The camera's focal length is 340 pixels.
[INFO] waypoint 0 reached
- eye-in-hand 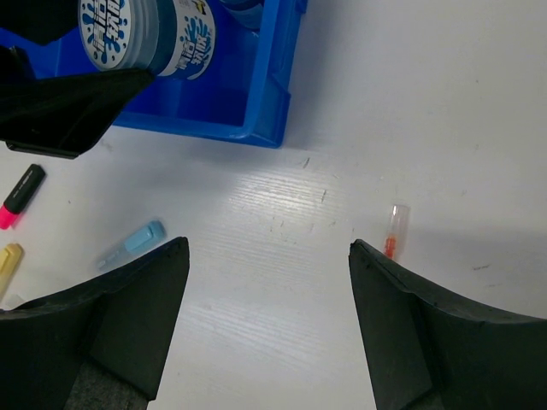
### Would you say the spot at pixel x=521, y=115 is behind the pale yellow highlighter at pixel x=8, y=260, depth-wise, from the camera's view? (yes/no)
No

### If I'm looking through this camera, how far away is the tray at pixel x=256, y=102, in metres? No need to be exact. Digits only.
0.26

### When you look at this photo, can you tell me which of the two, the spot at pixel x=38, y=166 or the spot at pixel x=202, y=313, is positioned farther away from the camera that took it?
spot at pixel x=38, y=166

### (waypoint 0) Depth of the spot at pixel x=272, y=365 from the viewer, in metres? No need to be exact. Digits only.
0.34

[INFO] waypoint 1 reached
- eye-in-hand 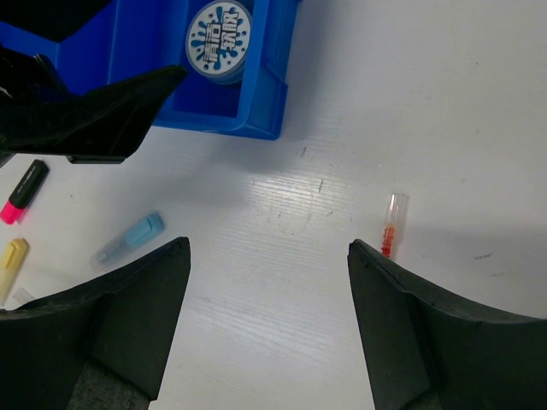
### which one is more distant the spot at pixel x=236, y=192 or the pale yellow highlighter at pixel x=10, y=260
pale yellow highlighter at pixel x=10, y=260

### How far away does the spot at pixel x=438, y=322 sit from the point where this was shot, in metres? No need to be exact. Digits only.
0.06

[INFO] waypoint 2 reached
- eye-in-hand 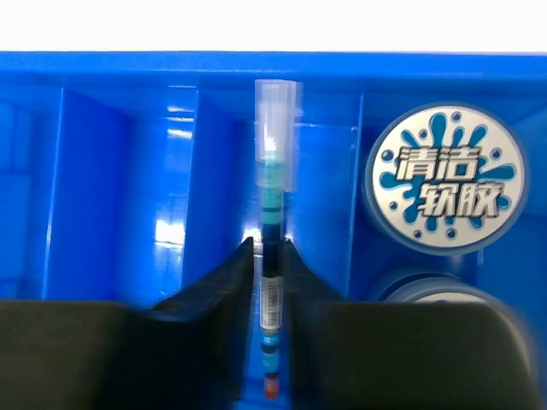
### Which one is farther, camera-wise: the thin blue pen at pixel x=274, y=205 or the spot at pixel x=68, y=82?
spot at pixel x=68, y=82

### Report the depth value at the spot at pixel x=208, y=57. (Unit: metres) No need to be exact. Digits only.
0.15

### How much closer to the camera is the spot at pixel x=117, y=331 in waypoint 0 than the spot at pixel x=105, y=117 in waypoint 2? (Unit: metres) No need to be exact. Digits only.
0.13

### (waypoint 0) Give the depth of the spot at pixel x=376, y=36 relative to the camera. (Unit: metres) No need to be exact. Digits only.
0.31

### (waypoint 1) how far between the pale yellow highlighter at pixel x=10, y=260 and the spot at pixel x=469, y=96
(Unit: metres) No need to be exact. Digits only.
0.60

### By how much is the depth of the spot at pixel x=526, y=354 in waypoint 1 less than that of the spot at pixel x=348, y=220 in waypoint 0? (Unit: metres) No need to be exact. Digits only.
0.27

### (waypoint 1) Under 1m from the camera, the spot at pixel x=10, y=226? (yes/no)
Yes

